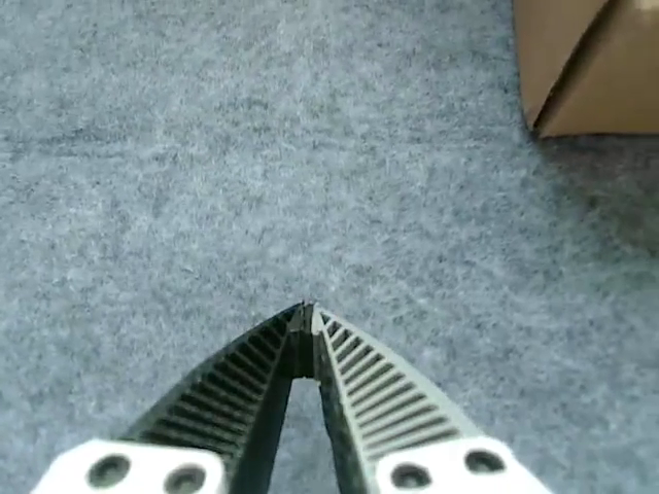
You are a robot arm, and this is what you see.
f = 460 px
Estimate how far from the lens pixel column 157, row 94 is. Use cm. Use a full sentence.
The distance from the camera to pixel column 157, row 94 is 17.3 centimetres.
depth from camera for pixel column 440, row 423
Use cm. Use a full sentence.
Pixel column 440, row 423 lies at roughly 8.4 centimetres from the camera.
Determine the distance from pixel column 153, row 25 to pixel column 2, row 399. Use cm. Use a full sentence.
Measured in 3D, the distance from pixel column 153, row 25 to pixel column 2, row 399 is 14.5 centimetres.
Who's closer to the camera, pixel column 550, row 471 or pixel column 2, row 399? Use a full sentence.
Measured from the camera, the closer of pixel column 550, row 471 and pixel column 2, row 399 is pixel column 550, row 471.
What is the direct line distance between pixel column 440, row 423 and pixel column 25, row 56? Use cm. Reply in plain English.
Straight-line distance, pixel column 440, row 423 to pixel column 25, row 56: 20.6 centimetres.
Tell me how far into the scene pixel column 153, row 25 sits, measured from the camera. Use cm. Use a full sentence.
The distance from the camera to pixel column 153, row 25 comes out to 18.2 centimetres.
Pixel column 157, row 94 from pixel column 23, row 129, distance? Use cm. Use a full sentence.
The straight-line distance between pixel column 157, row 94 and pixel column 23, row 129 is 5.4 centimetres.
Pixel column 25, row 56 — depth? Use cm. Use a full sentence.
Pixel column 25, row 56 has a depth from the camera of 18.6 centimetres.
